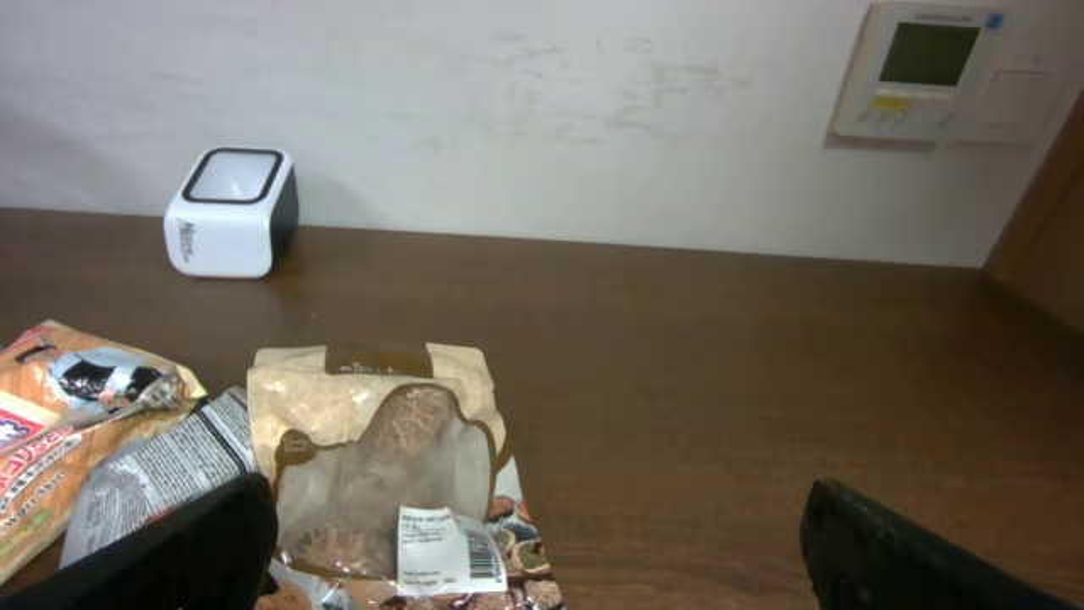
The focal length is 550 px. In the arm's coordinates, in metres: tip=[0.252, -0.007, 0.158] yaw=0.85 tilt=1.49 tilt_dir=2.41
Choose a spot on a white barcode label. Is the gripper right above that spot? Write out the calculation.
White barcode label: at (449, 558)
Where the gripper would land: below the picture
Error right in the picture ≈ -0.029 m
Error up in the picture ≈ 0.088 m
Picture right, in the arm's axes = (cos(yaw), sin(yaw)) = (cos(0.85), sin(0.85)) = (0.660, 0.751)
Picture up, in the arm's axes = (-sin(yaw), cos(yaw)) = (-0.751, 0.660)
Move = error right × picture right + error up × picture up = -0.029 × (0.660, 0.751) + 0.088 × (-0.751, 0.660) = (-0.085, 0.036) m
Goal = tip + move = (0.252, -0.007) + (-0.085, 0.036) = (0.167, 0.029) m
Distance to move = √((-0.085)² + 0.036²) = 0.092 m
Lined up (within 0.02 m)? 0.092 ≥ 0.02, so no
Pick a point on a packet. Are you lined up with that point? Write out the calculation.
Packet: at (95, 395)
Where the gripper would land: below the picture
Error right in the picture ≈ -0.225 m
Error up in the picture ≈ 0.158 m
Picture right, in the arm's axes = (cos(yaw), sin(yaw)) = (cos(0.85), sin(0.85)) = (0.660, 0.751)
Picture up, in the arm's axes = (-sin(yaw), cos(yaw)) = (-0.751, 0.660)
Move = error right × picture right + error up × picture up = -0.225 × (0.660, 0.751) + 0.158 × (-0.751, 0.660) = (-0.267, -0.065) m
Goal = tip + move = (0.252, -0.007) + (-0.267, -0.065) = (-0.015, -0.072) m
Distance to move = √((-0.267)² + (-0.065)²) = 0.275 m
Lined up (within 0.02 m)? 0.275 ≥ 0.02, so no
